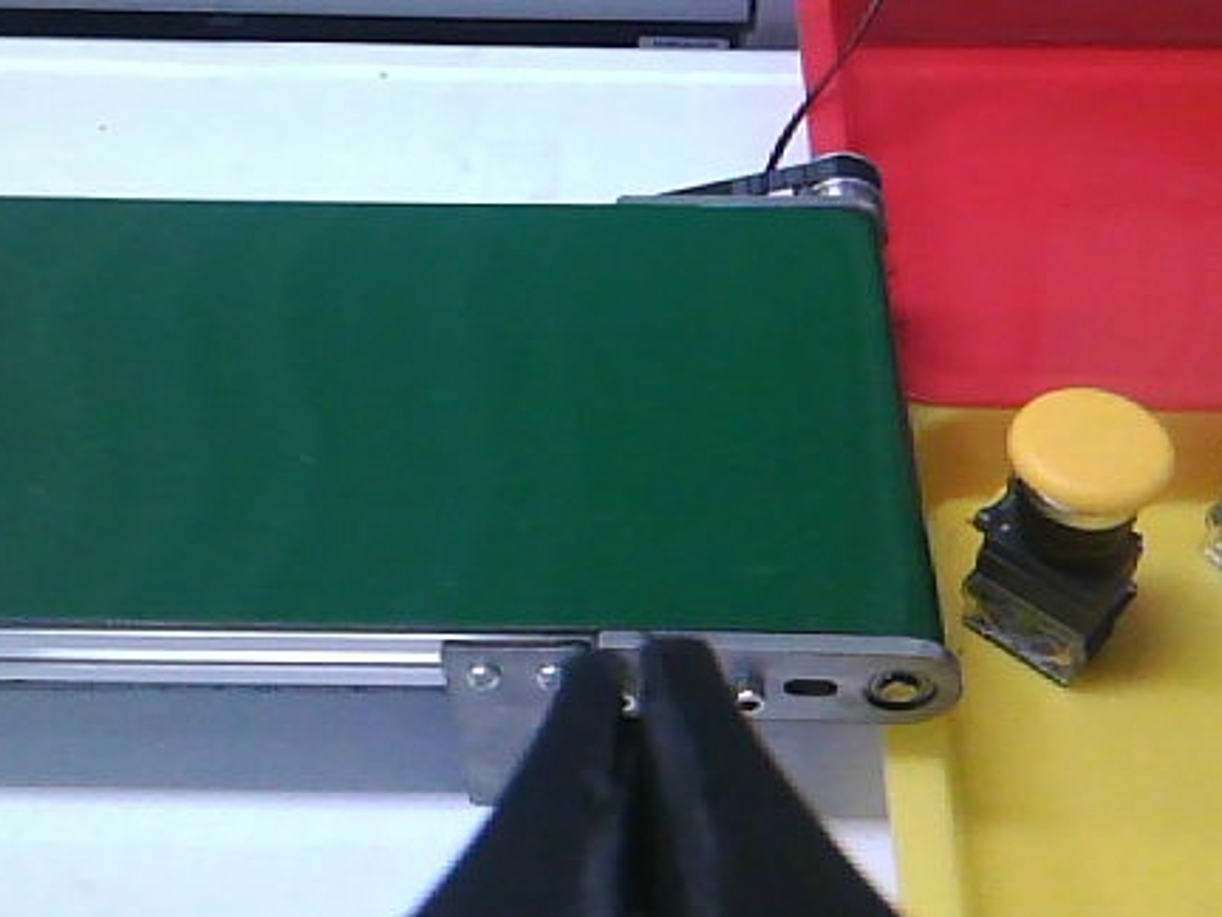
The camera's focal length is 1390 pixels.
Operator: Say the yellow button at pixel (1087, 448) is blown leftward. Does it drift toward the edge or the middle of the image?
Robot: the middle
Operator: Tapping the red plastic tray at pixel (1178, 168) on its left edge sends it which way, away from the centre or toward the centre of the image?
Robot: away from the centre
